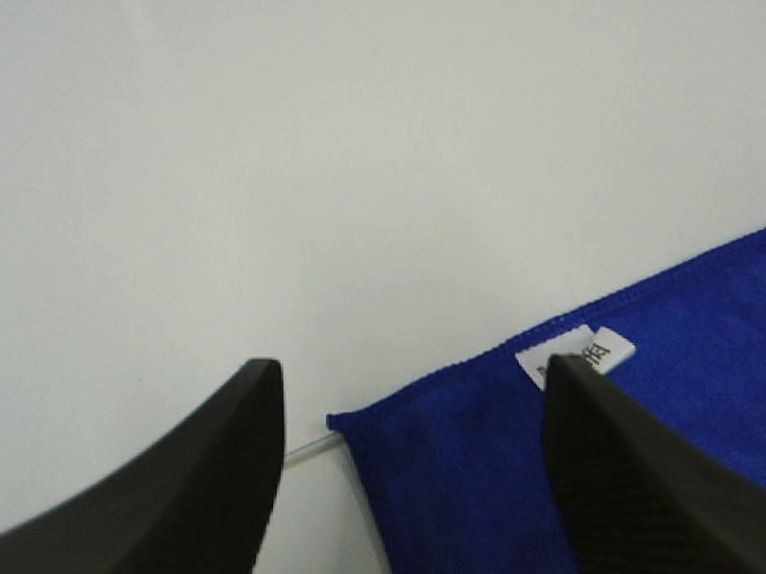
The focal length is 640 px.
| the towel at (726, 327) lateral position vs fingertips | right: 3.9 inches |
| the printed tag at (533, 360) separation from fingertips | 3.5 inches |
| forward distance from fingertips along the gripper's pointing direction to the towel | 2.9 inches |
